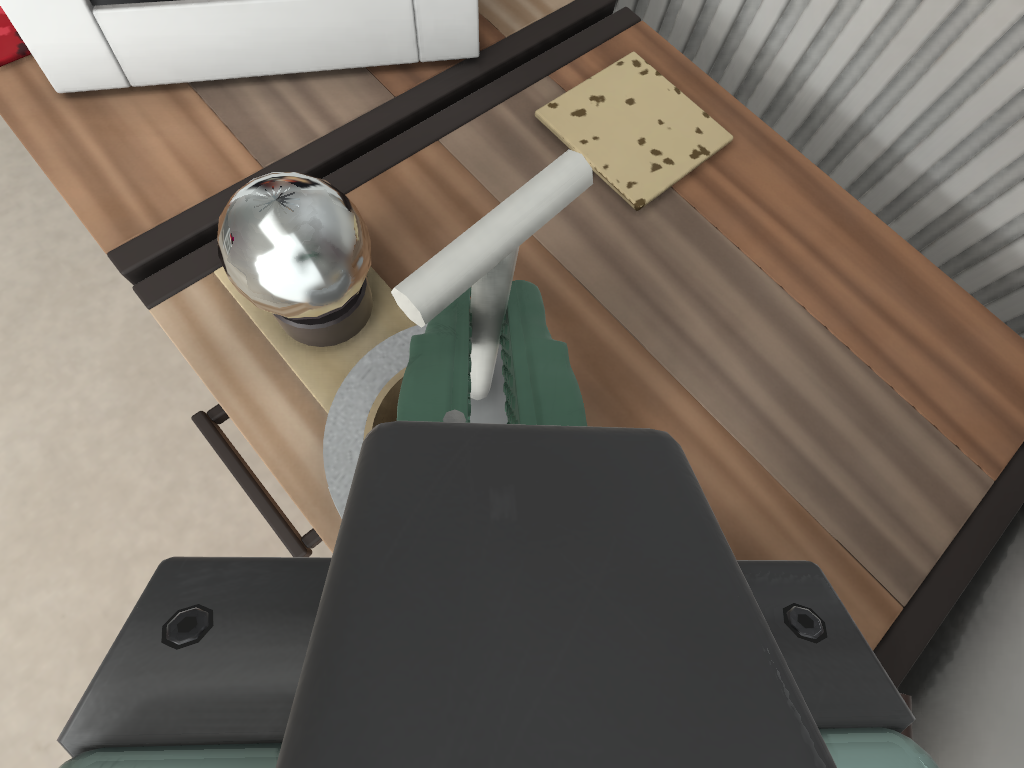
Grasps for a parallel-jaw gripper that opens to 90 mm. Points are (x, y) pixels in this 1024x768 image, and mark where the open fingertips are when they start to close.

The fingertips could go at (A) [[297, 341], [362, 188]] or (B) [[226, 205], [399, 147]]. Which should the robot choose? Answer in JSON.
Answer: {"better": "A", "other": "slips"}

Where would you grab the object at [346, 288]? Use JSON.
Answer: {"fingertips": [[204, 290], [389, 222]]}

